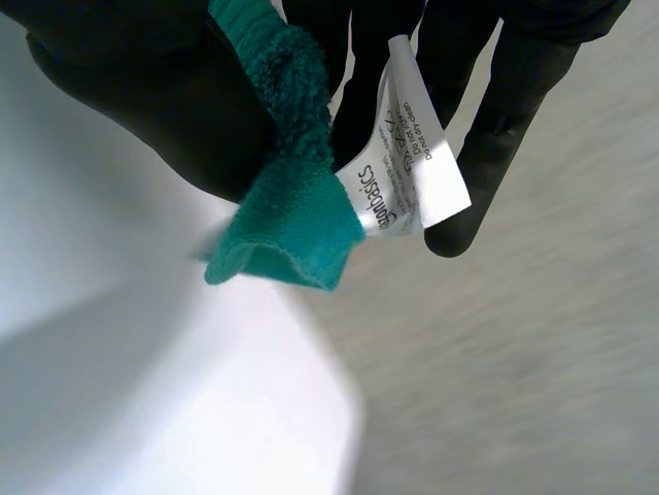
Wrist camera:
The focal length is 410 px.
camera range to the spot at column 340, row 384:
0.641 m
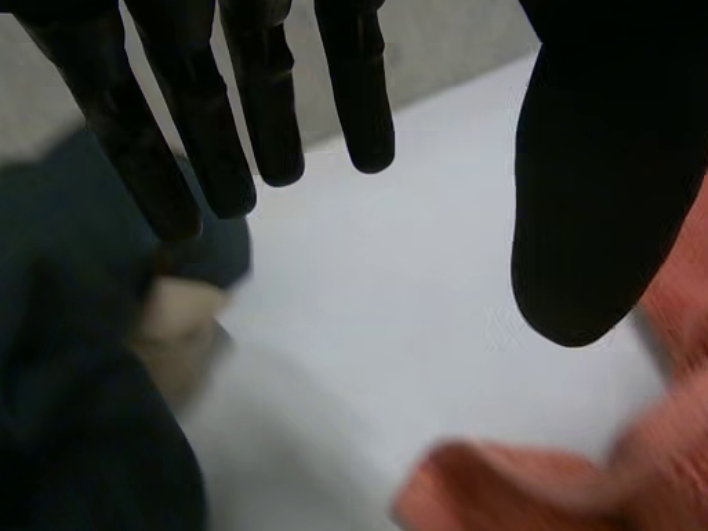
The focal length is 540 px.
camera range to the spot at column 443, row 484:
0.195 m
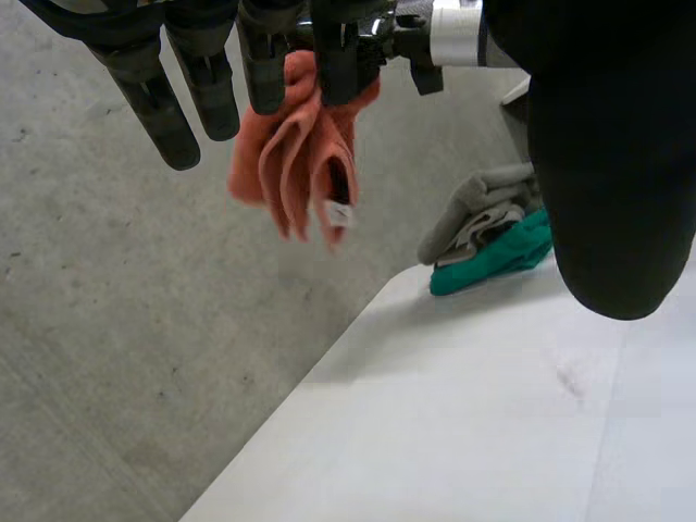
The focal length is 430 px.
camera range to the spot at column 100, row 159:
0.665 m
